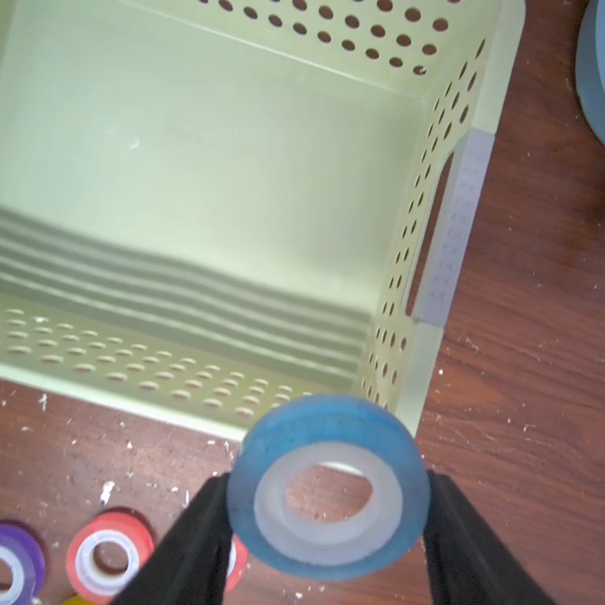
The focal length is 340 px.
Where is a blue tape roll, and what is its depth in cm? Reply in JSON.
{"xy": [320, 429], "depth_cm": 8.7}
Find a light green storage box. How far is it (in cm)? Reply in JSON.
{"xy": [122, 219], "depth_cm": 22.5}
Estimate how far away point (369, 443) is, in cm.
8.8
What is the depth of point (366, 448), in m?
0.088
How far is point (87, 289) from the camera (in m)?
0.223
